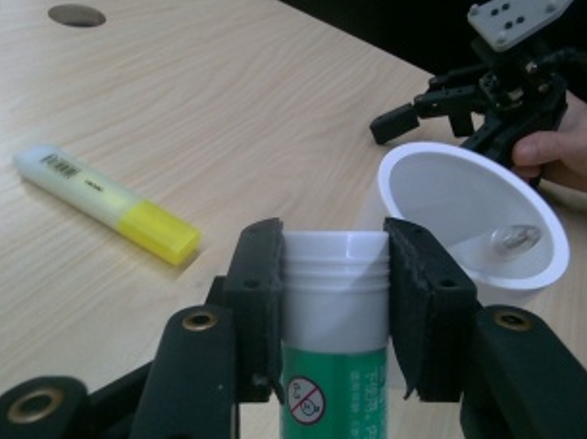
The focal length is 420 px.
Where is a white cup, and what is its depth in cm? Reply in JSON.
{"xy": [441, 187], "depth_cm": 21.5}
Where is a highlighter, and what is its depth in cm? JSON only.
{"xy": [70, 180], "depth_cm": 23.8}
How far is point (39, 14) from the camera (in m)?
0.380
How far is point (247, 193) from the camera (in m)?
0.289
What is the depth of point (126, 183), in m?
0.267
